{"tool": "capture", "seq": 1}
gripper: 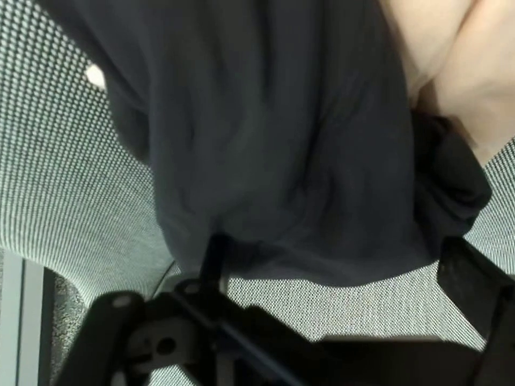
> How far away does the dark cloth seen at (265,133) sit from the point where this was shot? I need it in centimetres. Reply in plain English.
Around 10.8 cm.
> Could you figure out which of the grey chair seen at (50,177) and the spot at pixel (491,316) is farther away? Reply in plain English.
The grey chair seen at (50,177) is farther.
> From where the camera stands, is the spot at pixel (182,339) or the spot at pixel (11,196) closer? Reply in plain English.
It's the spot at pixel (182,339).
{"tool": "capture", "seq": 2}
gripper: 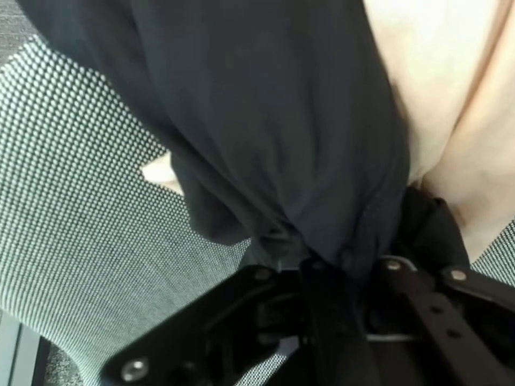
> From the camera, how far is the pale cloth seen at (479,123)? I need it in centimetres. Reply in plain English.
The pale cloth seen at (479,123) sits about 14.2 cm away.
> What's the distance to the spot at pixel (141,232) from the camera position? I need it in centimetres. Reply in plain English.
It's about 19.7 cm away.
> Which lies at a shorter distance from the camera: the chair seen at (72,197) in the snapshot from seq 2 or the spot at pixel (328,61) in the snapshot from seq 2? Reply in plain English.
The spot at pixel (328,61) in the snapshot from seq 2 is closer.
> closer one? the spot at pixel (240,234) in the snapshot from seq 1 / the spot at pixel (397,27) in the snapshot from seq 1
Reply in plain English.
The nearer one is the spot at pixel (397,27) in the snapshot from seq 1.
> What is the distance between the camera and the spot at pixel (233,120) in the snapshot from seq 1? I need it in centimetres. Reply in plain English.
I'd say 10.8 cm.
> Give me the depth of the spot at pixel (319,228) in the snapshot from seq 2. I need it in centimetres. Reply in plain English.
About 12.5 cm.
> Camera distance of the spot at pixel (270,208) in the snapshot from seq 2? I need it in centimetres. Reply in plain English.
Looks like 13.2 cm.
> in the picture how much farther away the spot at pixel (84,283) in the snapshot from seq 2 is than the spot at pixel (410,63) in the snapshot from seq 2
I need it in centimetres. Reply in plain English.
Approximately 9.2 cm.
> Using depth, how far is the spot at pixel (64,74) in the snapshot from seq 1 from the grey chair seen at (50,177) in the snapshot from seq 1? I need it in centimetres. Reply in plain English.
It comes to 6.1 cm.
